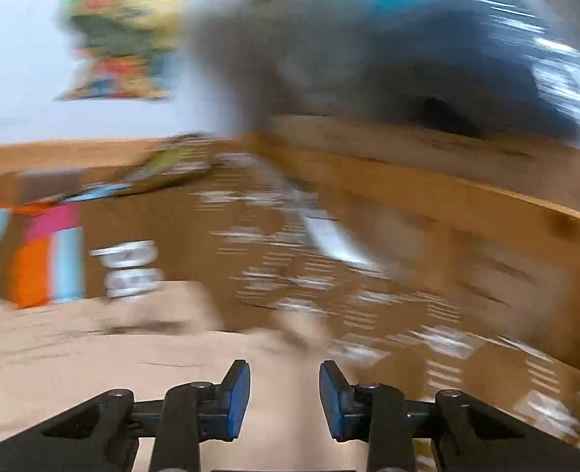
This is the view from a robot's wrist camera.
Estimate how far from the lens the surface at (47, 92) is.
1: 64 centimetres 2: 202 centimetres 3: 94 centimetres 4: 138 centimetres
1: 64 centimetres
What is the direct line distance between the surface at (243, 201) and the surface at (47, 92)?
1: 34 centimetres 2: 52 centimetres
2: 52 centimetres
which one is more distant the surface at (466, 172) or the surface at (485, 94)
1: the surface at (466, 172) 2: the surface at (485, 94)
1: the surface at (466, 172)
